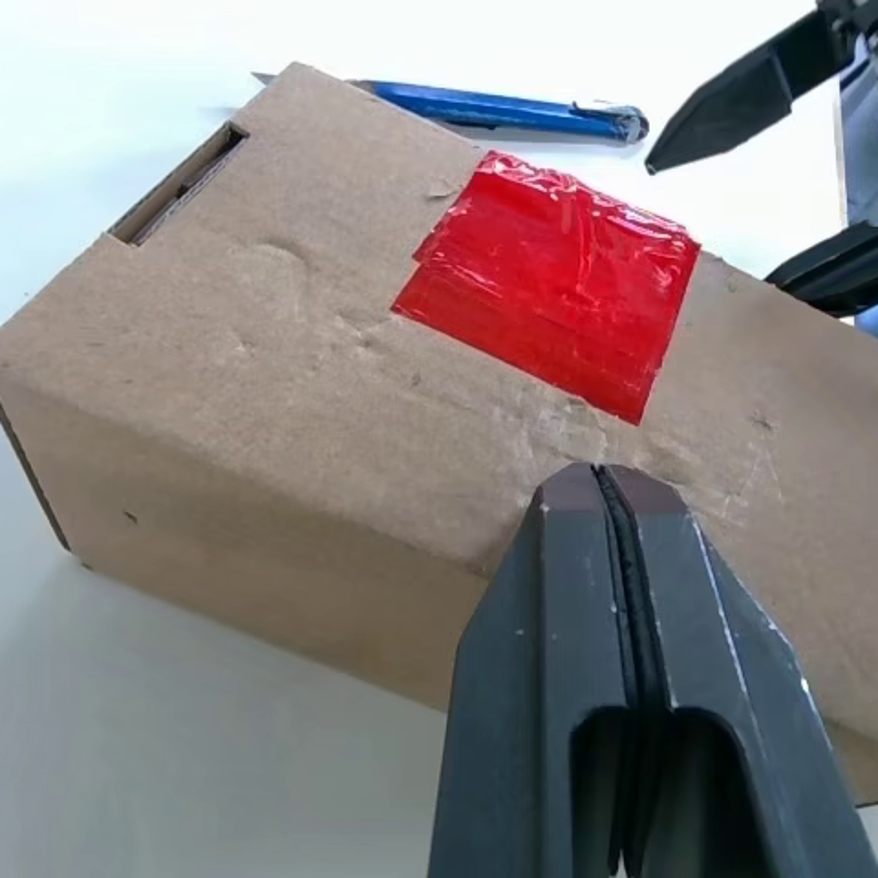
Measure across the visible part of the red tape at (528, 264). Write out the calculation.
Actual span ≈ 4.7 cm
Edge pixels: (439, 223), (671, 332)
Apparent span = √((671 - 439)² + (332 - 223)²) = 256 px
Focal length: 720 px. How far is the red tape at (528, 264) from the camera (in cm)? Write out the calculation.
Depth = focal length · actual span / apparent span = 720 · 4.7 / 256 = 13.2 cm
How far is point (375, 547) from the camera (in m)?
0.10
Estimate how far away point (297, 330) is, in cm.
11.6
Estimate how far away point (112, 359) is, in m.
0.10
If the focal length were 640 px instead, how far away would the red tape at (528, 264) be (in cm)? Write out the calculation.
Depth = focal length · actual span / apparent span = 640 · 4.7 / 256 = 11.8 cm
